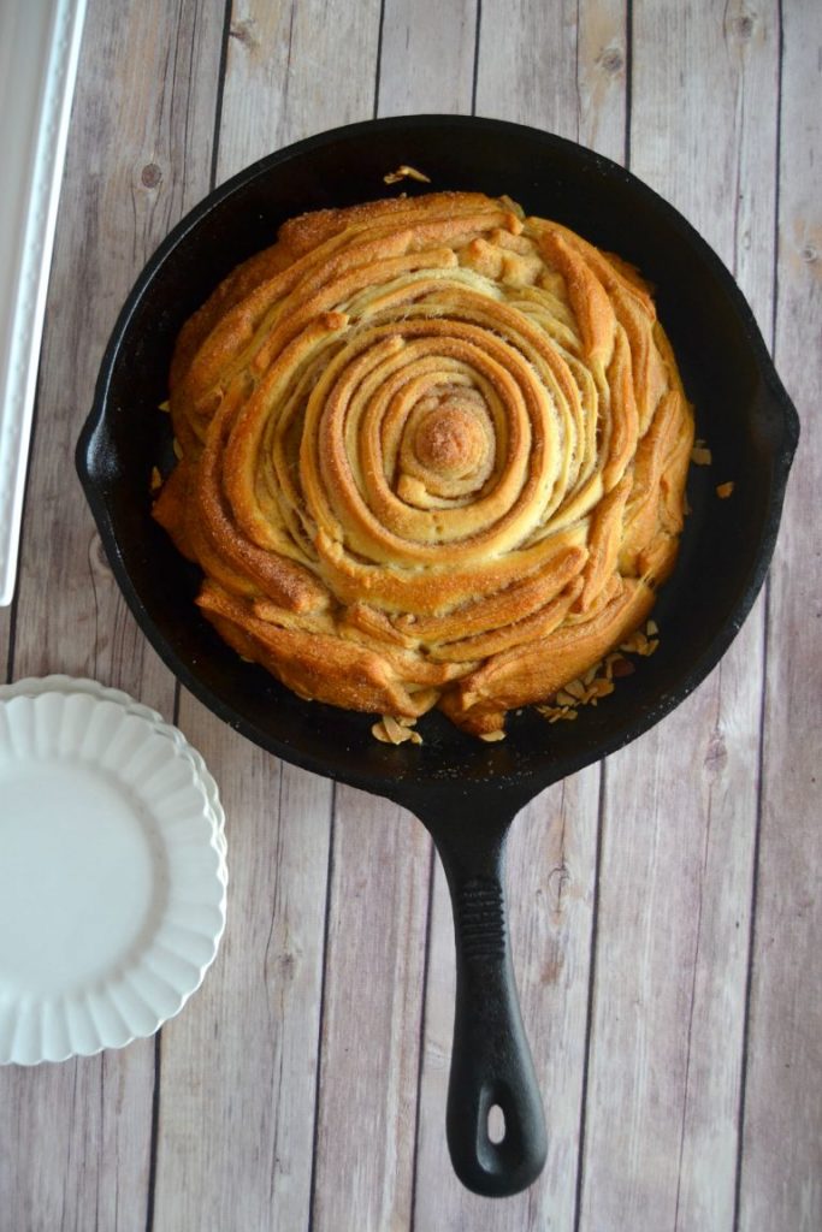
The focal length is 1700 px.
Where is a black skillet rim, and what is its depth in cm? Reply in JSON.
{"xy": [401, 770], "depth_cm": 67.1}
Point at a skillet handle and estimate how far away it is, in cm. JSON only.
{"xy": [489, 1029], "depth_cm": 64.1}
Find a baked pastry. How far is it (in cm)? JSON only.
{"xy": [427, 455], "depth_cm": 63.5}
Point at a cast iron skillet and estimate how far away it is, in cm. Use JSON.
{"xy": [454, 759], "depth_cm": 68.4}
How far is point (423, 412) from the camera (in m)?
0.642
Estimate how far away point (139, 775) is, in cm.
71.6
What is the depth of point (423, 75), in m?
0.751
